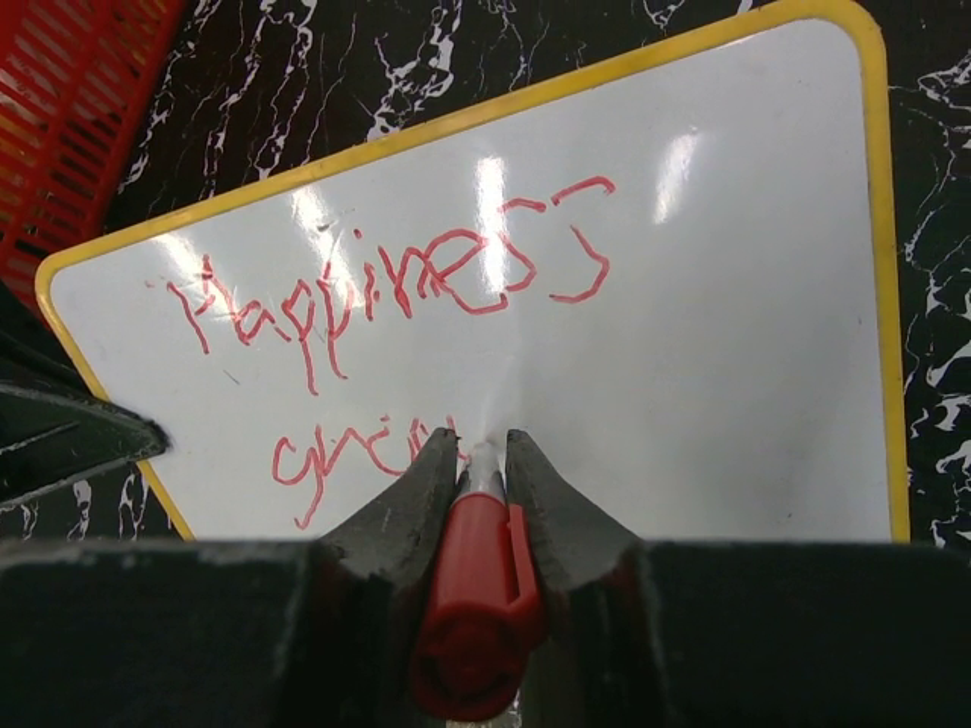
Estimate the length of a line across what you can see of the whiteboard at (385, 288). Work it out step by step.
True size ≈ 30.1 cm
Opposite edges: (42, 303), (892, 268)
Size in the image = √((892 − 42)² + (303 − 268)²) = 851 px
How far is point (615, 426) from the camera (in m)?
0.21
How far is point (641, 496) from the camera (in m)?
0.22
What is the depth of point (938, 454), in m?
0.24
